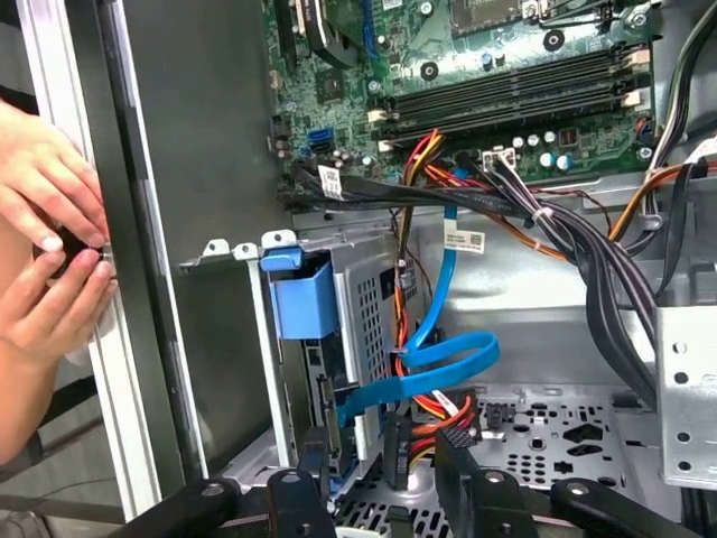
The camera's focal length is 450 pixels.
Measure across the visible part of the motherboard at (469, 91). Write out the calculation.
Actual span ~ 24.7 cm
Edges: (272, 91), (652, 91)
Apparent span = 652 - 272 = 380 px
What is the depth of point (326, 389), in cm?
20.1
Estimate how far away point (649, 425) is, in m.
0.258
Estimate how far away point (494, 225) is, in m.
0.308
